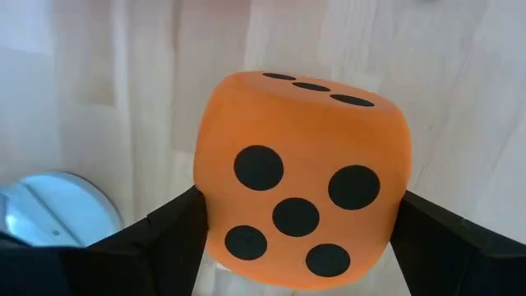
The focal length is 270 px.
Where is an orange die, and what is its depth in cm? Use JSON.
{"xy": [302, 167], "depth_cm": 8.6}
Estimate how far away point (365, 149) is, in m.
0.082
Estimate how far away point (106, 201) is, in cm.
20.6
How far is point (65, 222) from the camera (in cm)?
20.5
